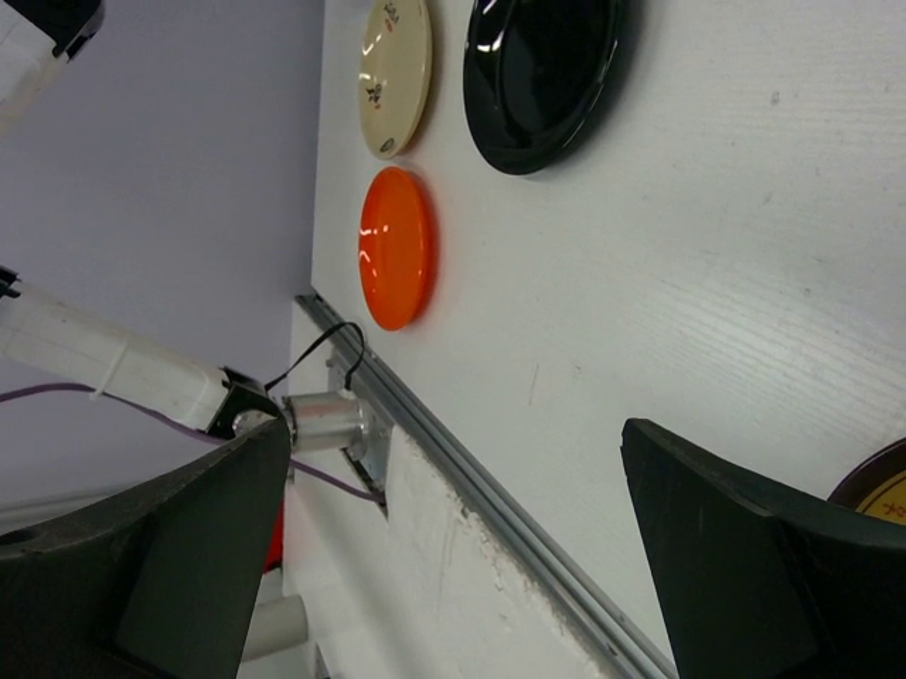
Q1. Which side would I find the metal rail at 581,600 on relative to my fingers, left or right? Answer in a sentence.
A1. The side of the gripper that the metal rail at 581,600 is on is the right.

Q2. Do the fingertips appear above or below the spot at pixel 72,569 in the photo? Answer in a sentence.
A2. In the photo, the fingertips are above the spot at pixel 72,569.

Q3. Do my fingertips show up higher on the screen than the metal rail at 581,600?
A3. Yes.

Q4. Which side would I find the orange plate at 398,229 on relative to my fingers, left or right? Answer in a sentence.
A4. The side of the gripper that the orange plate at 398,229 is on is the left.

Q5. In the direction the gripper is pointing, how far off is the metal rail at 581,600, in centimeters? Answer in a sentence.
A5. Moving straight along its axis, the tool tip reaches the level of the metal rail at 581,600 after 2.7 cm.

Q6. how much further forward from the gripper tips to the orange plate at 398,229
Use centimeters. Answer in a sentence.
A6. Counting only the direction the gripper points, the orange plate at 398,229 is ahead of the jaw tips by 34.4 cm.

